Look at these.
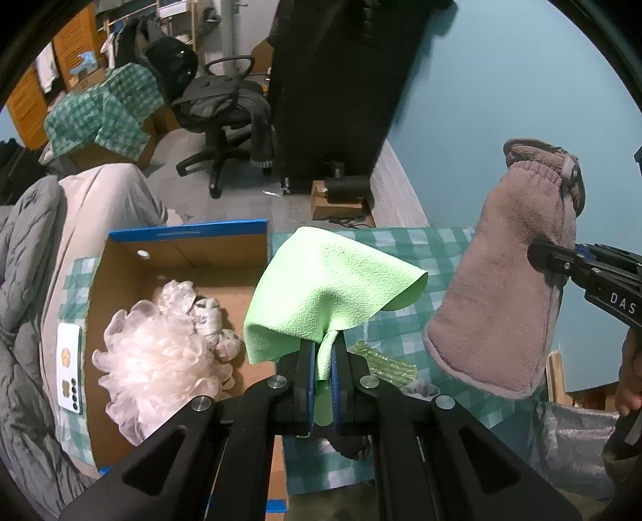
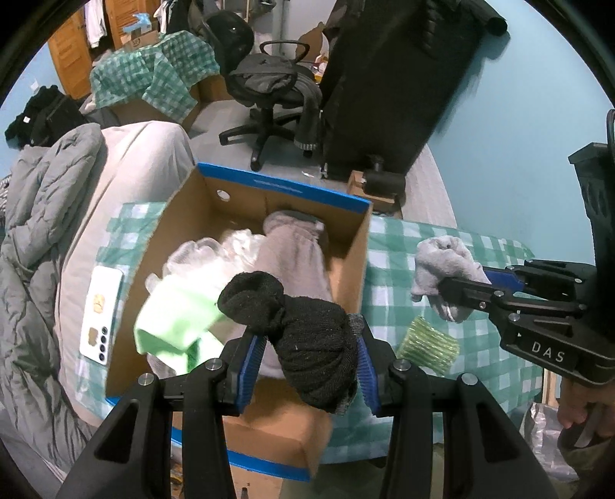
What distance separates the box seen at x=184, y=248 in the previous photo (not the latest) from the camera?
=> 0.286 meters
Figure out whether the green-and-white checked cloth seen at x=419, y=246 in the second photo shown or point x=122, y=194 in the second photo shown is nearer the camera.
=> the green-and-white checked cloth seen at x=419, y=246 in the second photo shown
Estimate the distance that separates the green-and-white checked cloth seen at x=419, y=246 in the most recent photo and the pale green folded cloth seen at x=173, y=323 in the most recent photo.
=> 0.189 meters
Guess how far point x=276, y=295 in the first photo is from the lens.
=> 0.105 meters
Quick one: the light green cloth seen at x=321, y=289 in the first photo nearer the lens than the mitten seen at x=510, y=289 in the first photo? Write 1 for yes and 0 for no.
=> 1
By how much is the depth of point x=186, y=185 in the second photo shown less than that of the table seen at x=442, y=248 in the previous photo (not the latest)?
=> 0.156 meters
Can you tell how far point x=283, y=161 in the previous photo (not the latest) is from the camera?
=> 1.042 meters
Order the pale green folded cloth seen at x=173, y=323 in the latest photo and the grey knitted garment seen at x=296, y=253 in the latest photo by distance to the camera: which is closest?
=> the pale green folded cloth
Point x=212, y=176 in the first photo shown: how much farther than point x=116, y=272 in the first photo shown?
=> 0.923 meters
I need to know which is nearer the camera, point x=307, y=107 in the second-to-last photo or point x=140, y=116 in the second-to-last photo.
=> point x=307, y=107 in the second-to-last photo
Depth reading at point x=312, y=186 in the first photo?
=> 1.247 meters
